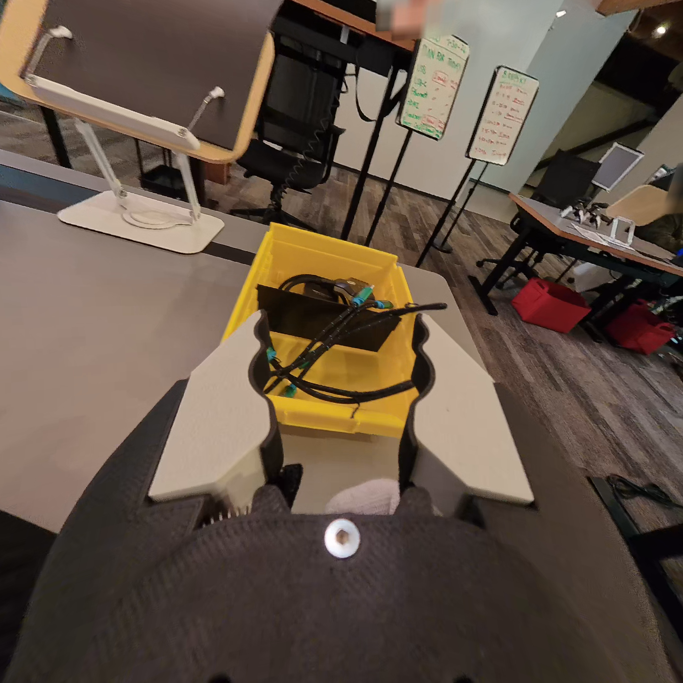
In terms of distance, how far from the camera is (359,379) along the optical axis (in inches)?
15.85

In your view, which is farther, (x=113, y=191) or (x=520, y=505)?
(x=113, y=191)

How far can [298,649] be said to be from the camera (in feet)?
0.126

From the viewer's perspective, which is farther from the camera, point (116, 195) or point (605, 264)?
point (605, 264)

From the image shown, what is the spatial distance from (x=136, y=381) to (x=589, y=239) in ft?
7.663

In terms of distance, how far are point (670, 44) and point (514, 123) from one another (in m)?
6.795

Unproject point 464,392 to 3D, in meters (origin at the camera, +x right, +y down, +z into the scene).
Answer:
(0.037, 0.015, 0.086)

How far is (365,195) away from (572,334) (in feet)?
8.855

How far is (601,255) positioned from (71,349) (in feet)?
8.759

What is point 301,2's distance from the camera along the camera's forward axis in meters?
1.124

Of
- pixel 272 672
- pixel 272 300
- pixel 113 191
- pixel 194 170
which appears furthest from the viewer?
pixel 194 170

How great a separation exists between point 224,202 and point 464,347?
2.472 metres

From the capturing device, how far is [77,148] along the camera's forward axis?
2294 mm

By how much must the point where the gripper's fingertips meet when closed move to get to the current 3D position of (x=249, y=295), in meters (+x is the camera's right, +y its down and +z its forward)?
(-0.105, -0.037, 0.174)

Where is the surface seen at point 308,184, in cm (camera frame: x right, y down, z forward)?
(-19.1, -91.0, 166.4)

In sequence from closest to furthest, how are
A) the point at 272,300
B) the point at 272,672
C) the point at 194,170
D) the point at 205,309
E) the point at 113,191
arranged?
the point at 272,672, the point at 272,300, the point at 205,309, the point at 113,191, the point at 194,170

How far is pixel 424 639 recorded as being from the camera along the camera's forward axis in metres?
0.039

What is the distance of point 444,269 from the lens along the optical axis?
2.669m

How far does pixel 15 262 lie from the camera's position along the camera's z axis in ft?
1.254

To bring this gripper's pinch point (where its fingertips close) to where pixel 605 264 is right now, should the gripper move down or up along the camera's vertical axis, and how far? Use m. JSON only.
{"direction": "up", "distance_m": 0.496}

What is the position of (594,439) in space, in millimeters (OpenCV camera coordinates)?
(1385, 536, 1566)

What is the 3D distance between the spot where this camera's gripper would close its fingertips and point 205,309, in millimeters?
335

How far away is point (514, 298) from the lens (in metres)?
2.486

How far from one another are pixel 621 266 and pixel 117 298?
2.678 m

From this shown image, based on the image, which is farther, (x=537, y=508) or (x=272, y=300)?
(x=272, y=300)

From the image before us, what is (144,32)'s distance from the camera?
41.3 centimetres

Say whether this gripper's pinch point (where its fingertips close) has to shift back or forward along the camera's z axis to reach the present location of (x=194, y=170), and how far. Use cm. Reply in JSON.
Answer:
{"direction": "forward", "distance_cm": 168.0}
